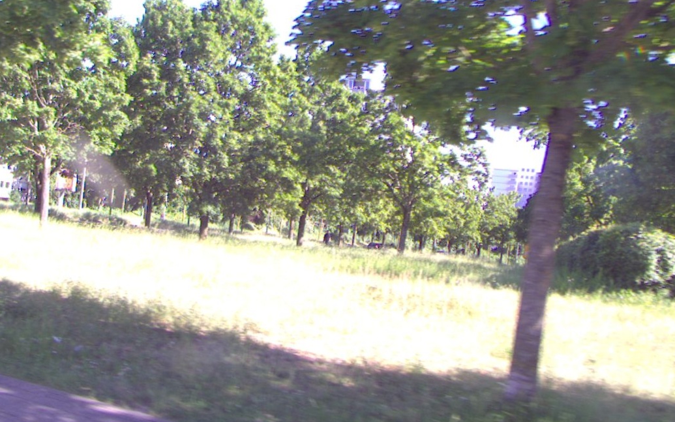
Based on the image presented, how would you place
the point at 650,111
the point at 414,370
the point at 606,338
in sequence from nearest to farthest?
1. the point at 650,111
2. the point at 414,370
3. the point at 606,338

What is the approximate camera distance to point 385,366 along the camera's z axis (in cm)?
712

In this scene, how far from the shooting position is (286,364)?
6394mm

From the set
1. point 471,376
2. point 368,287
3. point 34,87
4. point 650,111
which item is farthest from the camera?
point 34,87

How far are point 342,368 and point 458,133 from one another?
2.88 metres

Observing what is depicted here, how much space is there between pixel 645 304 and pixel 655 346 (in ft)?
19.6

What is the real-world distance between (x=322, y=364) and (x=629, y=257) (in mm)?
15816

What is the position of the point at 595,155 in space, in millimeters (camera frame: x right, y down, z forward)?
(2342, -477, 6452)

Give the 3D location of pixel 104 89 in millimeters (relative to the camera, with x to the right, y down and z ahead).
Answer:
(-9153, -4591, 24413)

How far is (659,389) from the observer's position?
7.73 metres

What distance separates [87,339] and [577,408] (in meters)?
4.43

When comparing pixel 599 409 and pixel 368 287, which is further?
pixel 368 287

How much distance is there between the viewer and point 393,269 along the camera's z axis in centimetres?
2244

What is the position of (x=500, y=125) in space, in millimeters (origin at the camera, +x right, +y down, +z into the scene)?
(1235, -631, 5308)

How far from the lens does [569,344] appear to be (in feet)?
35.8

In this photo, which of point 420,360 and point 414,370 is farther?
point 420,360

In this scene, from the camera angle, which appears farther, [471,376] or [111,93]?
[111,93]

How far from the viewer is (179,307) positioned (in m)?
8.59

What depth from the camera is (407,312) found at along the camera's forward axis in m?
12.5

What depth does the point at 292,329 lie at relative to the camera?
29.0ft

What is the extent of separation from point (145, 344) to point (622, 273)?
17126 millimetres

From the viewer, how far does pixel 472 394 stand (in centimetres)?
643

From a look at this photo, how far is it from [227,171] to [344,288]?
58.0ft
